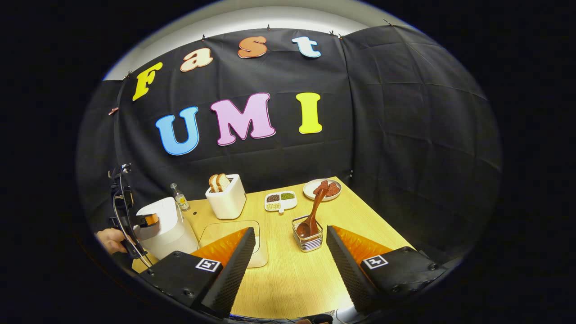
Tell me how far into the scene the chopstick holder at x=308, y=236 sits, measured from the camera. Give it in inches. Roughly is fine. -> Approximately 14 in.
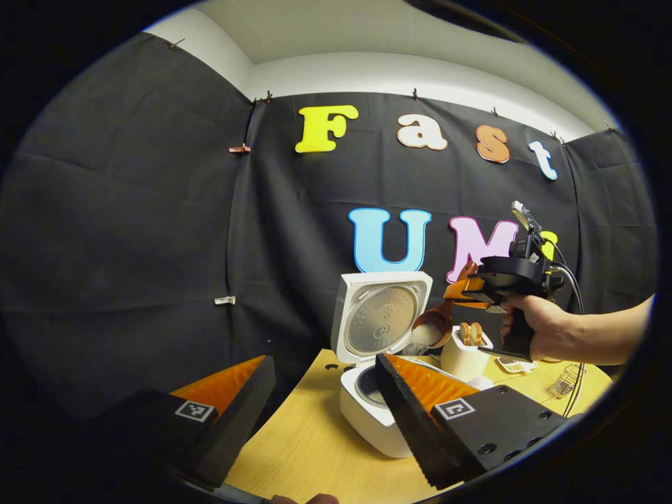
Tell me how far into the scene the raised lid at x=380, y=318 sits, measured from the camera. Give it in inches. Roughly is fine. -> Approximately 19 in.
